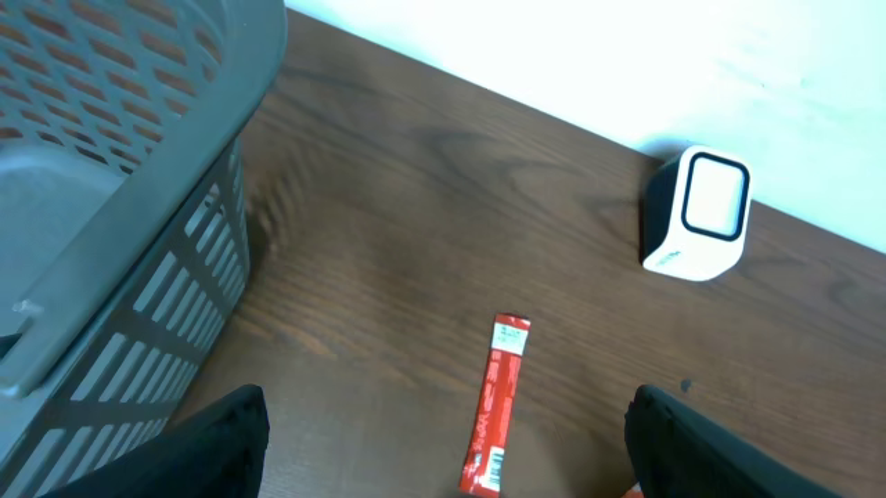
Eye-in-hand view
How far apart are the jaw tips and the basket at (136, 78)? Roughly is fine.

about 26 cm

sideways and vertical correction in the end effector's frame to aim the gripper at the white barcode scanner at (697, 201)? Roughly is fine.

right by 25 cm, down by 8 cm

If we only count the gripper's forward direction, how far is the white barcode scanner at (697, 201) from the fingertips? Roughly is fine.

about 36 cm

